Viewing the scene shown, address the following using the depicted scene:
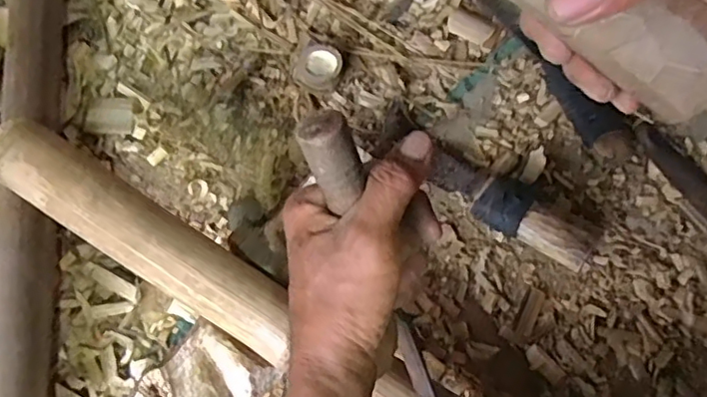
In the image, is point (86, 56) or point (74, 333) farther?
point (86, 56)

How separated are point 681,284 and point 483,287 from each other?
0.600ft

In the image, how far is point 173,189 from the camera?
57.2 cm

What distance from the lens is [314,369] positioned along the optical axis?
0.911 feet

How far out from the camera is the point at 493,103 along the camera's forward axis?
0.612m

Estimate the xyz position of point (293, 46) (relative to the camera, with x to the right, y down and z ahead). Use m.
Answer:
(-0.064, -0.162, 0.628)

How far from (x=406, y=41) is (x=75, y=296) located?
41.4cm

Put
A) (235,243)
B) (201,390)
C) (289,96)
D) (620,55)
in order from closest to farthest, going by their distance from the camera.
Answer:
(620,55) < (201,390) < (235,243) < (289,96)

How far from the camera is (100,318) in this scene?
1.710ft

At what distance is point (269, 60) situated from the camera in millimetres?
621

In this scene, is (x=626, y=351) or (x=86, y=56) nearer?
(x=626, y=351)

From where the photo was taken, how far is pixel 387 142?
22.77 inches

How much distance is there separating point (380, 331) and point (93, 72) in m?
0.466

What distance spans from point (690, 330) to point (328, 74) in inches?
16.23

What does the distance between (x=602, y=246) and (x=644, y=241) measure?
4.1 cm

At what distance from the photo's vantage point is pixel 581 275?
0.548 metres

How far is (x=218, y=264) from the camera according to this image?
0.443 metres

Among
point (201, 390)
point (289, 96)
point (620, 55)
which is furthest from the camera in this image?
point (289, 96)

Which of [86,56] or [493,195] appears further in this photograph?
[86,56]

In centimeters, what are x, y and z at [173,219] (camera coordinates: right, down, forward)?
(-13.9, 1.7, 45.6)

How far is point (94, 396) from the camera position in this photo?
1.629ft

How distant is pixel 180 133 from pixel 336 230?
347mm

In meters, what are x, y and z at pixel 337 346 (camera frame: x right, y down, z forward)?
(-0.008, 0.071, 0.281)
